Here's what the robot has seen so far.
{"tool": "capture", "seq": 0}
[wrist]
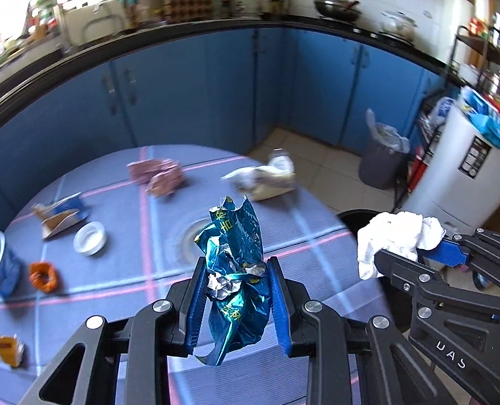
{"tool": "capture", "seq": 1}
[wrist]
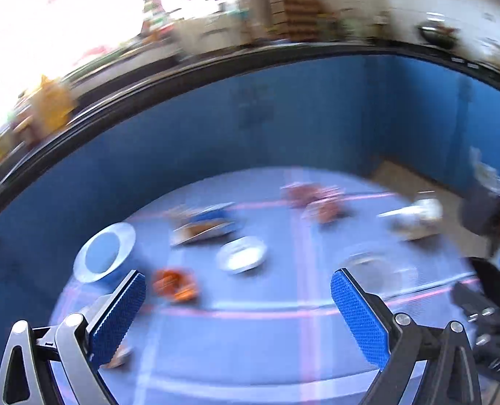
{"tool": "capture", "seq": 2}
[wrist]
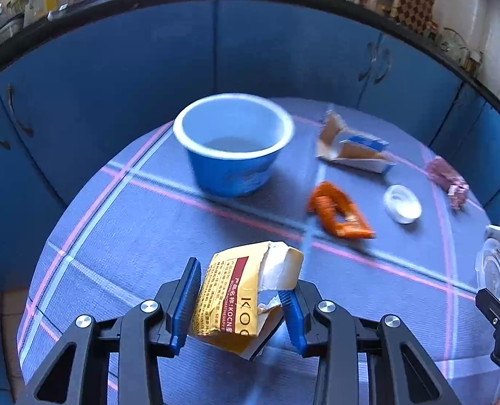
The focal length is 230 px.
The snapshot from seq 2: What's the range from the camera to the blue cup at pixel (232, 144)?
20.2 cm
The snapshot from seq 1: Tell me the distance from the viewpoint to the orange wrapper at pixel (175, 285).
23.2 cm
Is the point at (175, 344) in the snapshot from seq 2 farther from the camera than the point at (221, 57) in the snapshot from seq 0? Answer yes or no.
no
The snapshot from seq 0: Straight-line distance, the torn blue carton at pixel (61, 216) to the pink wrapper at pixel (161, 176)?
14.8 cm
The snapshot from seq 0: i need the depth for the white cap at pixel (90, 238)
21.9 cm
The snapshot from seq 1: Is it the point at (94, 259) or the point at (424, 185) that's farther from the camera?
the point at (424, 185)
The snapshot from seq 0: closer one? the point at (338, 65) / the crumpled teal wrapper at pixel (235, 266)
the crumpled teal wrapper at pixel (235, 266)
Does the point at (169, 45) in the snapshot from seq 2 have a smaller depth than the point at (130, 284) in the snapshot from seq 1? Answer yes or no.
no
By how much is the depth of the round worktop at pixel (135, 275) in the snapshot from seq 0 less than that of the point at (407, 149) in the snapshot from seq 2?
6.2 cm
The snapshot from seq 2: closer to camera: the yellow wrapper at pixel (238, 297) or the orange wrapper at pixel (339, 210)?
the yellow wrapper
